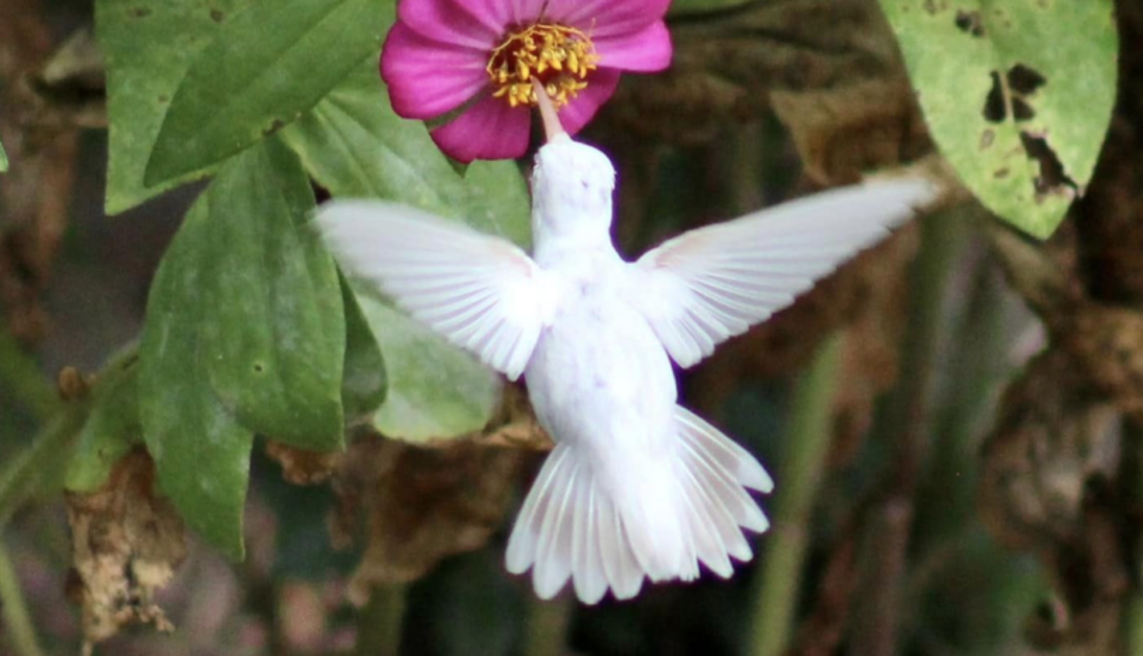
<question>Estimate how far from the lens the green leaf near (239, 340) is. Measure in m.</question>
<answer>0.380 m</answer>
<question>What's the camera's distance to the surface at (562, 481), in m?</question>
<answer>0.356 m</answer>
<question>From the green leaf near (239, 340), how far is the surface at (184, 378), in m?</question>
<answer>0.014 m</answer>
